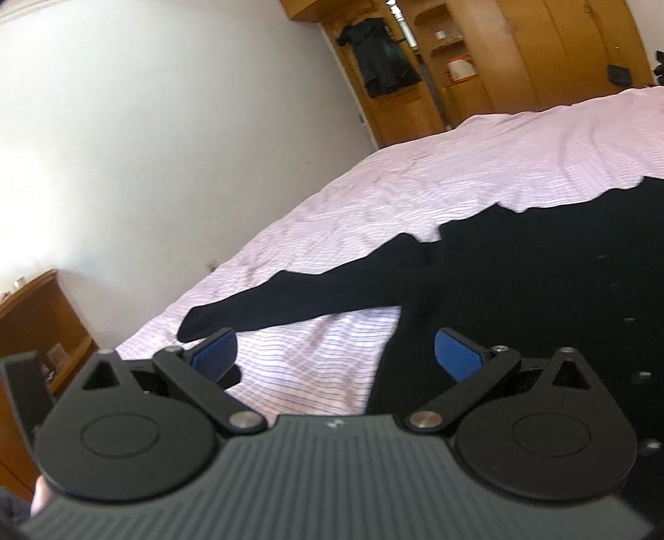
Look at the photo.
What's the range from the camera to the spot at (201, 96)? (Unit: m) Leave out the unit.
1.84
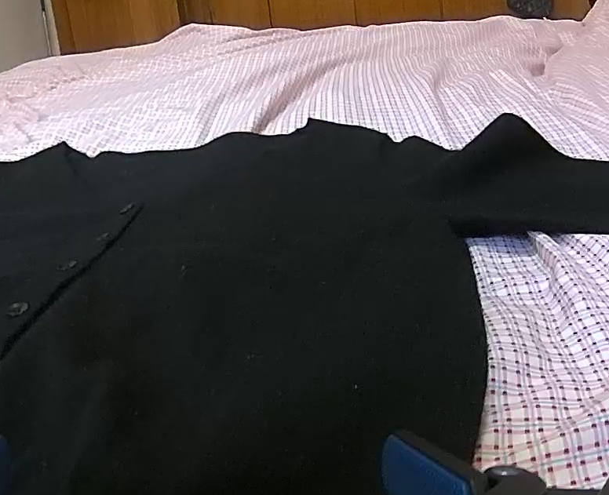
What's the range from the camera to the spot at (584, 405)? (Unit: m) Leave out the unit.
0.22
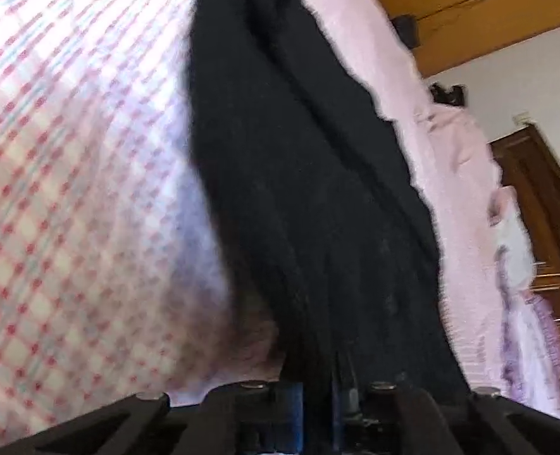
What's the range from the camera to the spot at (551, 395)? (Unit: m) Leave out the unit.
1.23
